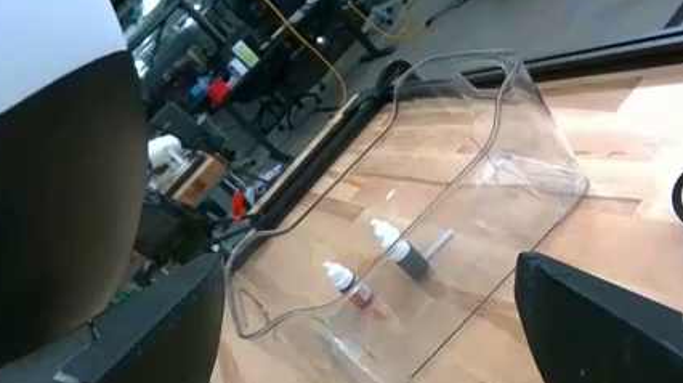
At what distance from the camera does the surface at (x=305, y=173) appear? Approximately 31.4 inches
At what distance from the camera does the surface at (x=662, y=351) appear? Approximately 2.8 inches
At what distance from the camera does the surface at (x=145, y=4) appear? Approximately 154.7 inches
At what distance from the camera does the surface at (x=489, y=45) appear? Approximately 120.0 inches
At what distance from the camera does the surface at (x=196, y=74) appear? Approximately 162.1 inches
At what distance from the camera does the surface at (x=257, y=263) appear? Approximately 28.7 inches
